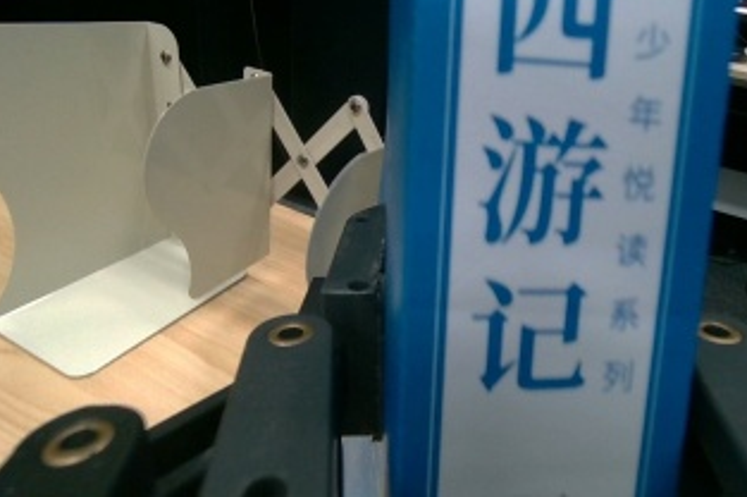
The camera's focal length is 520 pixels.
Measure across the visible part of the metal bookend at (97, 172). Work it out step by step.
True span ≈ 21.1 cm
Endpoints: (97, 25), (97, 369)
Apparent span = 369 - 25 = 344 px
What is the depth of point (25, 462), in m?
0.05
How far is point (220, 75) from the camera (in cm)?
142.1
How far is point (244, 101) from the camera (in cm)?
31.4
